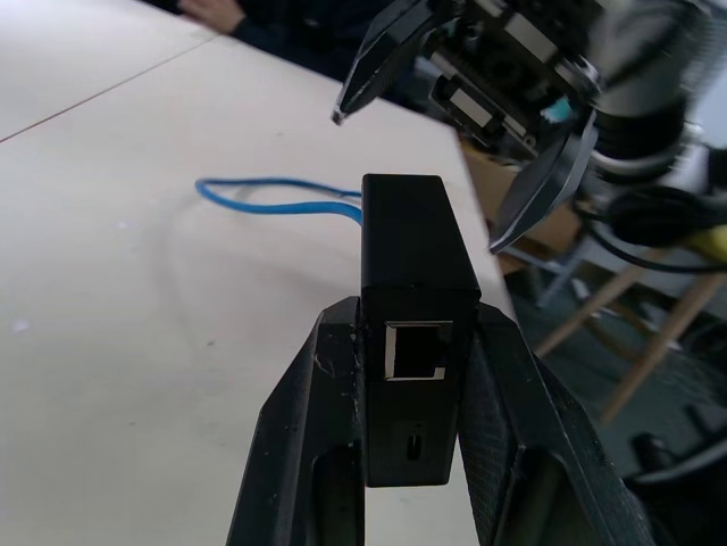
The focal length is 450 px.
Question: Find the depth of the box seen at (417,349). Report lengths in centimetres. Use a full sentence.
Answer: Looking through the camera, the box seen at (417,349) is about 8.1 cm away.

Question: Is pixel (107,117) or is pixel (616,132) the farther one from the camera? Use a full sentence.
Answer: Between pixel (616,132) and pixel (107,117), the one that lies farther from the camera is pixel (107,117).

Question: Under 100 cm from the camera, pixel (456,163)? Write 1 for yes and 0 for no.
Answer: 1

Question: How far off is pixel (14,336) from whoever took this picture in centimetres? Use a full sentence.
Answer: The camera is separated from pixel (14,336) by 19.5 cm.

Question: Find the real distance, not the image one, between the box seen at (417,349) and pixel (575,168). Report lengths in centimetres. Use a full sentence.
Answer: The real-world distance between the box seen at (417,349) and pixel (575,168) is approximately 10.1 cm.

Question: So how far away from us is pixel (699,197) in this picture in centimetres? Use a full sentence.
Answer: Pixel (699,197) lies at roughly 29.5 cm from the camera.

